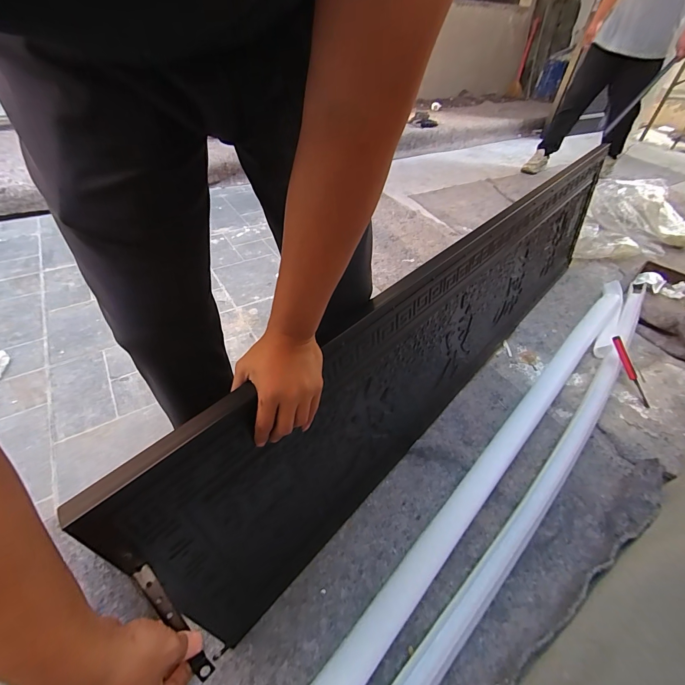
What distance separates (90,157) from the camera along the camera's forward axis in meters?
0.319

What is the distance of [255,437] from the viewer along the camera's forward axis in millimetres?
417

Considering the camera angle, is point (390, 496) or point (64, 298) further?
point (64, 298)

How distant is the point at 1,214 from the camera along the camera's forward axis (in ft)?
5.141

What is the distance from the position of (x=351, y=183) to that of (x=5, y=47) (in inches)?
12.27

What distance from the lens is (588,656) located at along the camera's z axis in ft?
1.480

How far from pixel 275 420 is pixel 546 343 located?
1110 millimetres

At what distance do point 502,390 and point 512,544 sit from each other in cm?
46.2

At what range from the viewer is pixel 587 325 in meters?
1.184

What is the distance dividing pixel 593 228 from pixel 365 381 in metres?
1.693

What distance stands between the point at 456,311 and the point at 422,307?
0.169 m

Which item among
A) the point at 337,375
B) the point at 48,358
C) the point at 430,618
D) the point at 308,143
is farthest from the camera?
the point at 48,358

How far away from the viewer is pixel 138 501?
335 millimetres

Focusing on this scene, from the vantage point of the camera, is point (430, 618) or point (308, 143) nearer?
point (308, 143)

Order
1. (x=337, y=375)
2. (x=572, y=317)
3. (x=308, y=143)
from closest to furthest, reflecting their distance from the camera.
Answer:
(x=308, y=143) < (x=337, y=375) < (x=572, y=317)

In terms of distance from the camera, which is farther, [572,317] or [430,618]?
[572,317]

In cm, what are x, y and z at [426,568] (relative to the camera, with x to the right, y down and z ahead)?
(15.9, 42.9, 63.2)

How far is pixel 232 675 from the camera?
560 millimetres

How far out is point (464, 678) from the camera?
0.574m

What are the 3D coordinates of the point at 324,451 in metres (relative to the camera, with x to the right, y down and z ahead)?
(-0.030, 0.183, 0.563)

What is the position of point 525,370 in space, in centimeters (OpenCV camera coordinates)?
(61.2, 9.3, 111.5)

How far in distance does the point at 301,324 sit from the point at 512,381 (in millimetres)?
918

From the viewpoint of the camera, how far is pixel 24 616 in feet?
0.696
